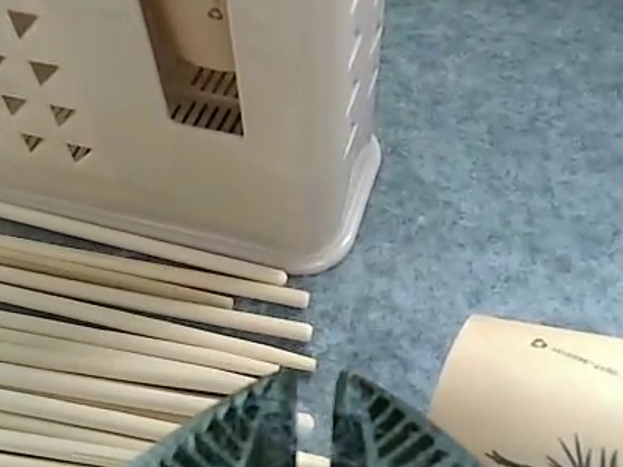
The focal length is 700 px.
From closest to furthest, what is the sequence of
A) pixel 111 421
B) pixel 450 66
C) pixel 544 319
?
pixel 111 421 < pixel 544 319 < pixel 450 66

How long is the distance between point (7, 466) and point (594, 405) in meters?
0.147

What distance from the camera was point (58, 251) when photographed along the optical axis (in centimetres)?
23.0

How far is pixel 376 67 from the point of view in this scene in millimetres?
219

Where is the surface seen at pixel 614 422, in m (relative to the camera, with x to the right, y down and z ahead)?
(0.059, 0.037, 0.134)

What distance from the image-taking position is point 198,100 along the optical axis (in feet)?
0.613

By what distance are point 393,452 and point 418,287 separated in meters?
0.126

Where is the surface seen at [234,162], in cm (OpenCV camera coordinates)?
(-2.2, -2.0, 19.9)

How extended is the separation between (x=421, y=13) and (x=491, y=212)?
11.8cm

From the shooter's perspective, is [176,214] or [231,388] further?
[176,214]

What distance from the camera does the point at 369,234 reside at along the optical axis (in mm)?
239

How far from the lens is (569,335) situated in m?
0.155

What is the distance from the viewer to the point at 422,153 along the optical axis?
263mm

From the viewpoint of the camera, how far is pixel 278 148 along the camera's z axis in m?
0.189

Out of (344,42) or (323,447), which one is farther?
(323,447)

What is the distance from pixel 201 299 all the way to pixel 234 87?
0.071m

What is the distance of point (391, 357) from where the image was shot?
0.209 meters
